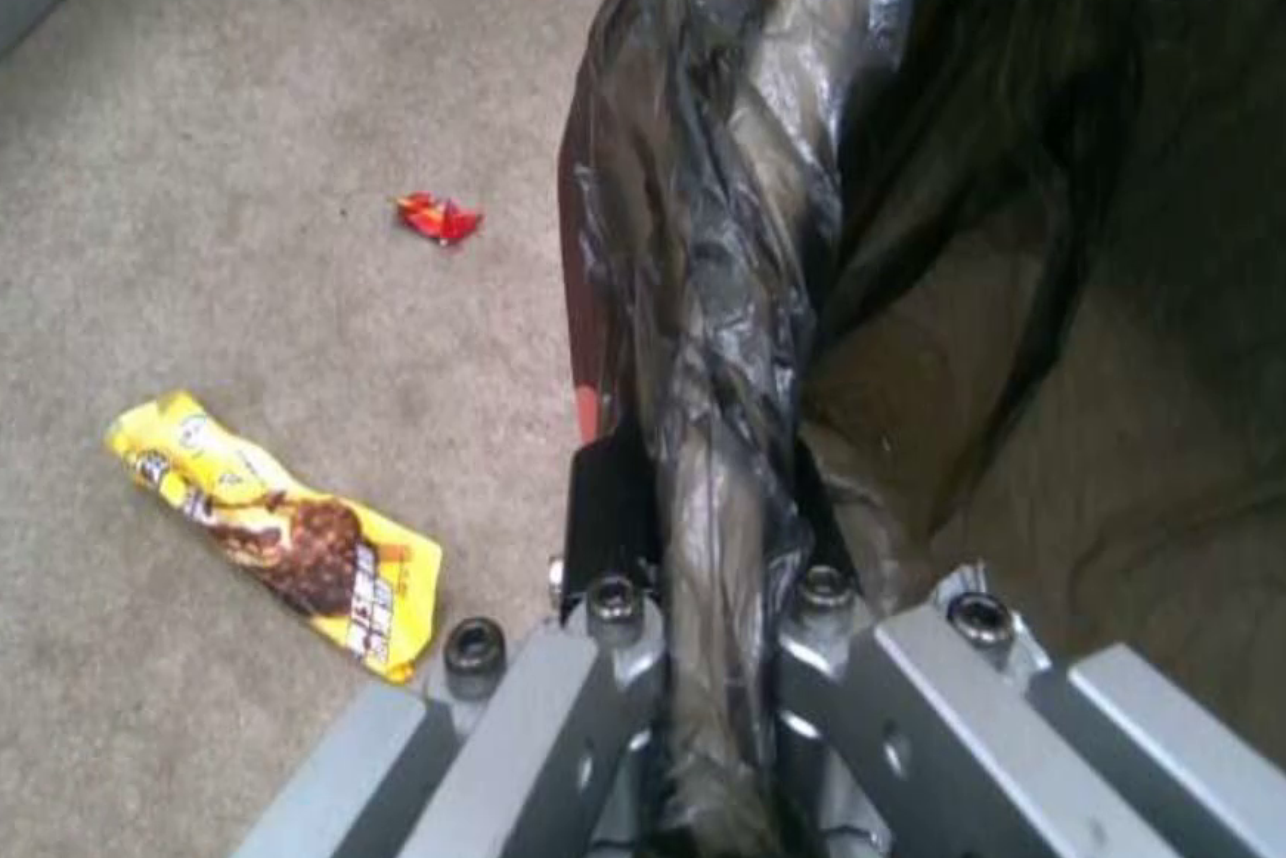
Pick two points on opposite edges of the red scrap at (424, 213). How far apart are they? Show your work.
Actual size ≈ 6.4 cm
Edge pixels: (398, 202), (471, 233)
Size in pixels = √((471 - 398)² + (233 - 202)²) = 79 px
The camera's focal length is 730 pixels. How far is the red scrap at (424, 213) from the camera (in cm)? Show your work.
Depth = focal length · actual size / size in pixels = 730 · 6.4 / 79 = 59.1 cm
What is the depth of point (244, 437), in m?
0.479
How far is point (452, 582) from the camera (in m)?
0.468
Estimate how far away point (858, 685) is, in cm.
9.2
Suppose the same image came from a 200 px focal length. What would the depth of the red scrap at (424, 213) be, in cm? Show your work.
Depth = focal length · actual size / size in pixels = 200 · 6.4 / 79 = 16.2 cm
